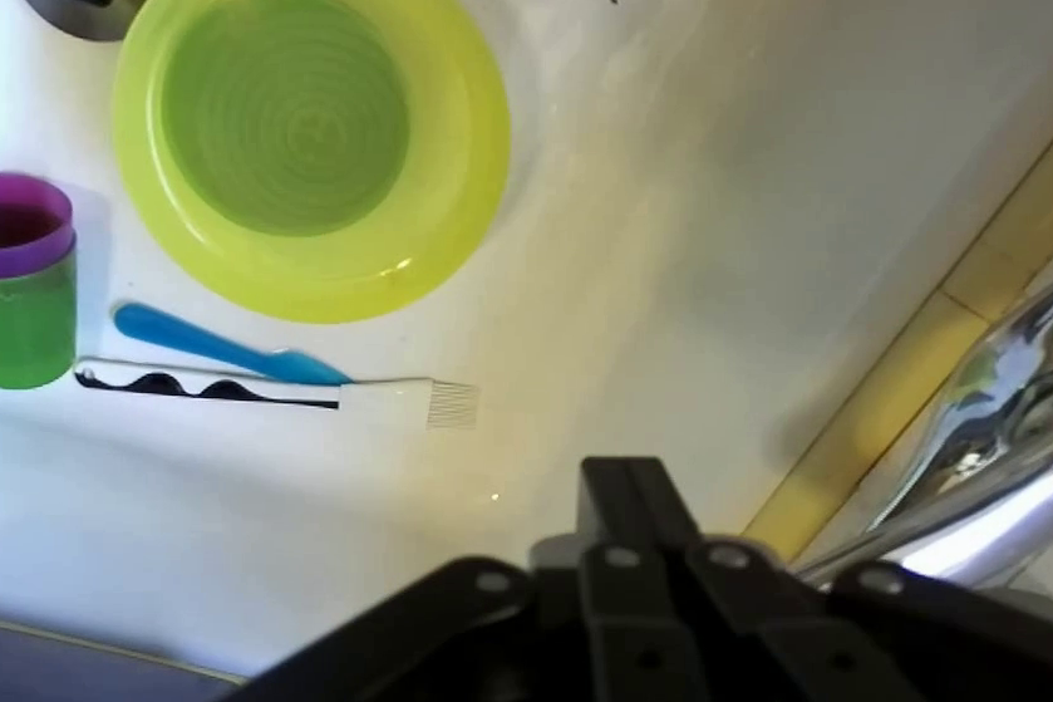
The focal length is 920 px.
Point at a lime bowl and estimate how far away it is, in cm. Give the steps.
Pixel: (313, 116)
Edge pixels: (116, 146), (508, 146)
Size in pixels = 508 - 116 = 392 px
Actual size ≈ 18.6 cm
Distance = focal length × actual size / size in pixels = 920 × 18.6 / 392 = 43.7 cm
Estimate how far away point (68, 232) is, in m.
0.485
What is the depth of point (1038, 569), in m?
0.333
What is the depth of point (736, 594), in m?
0.119
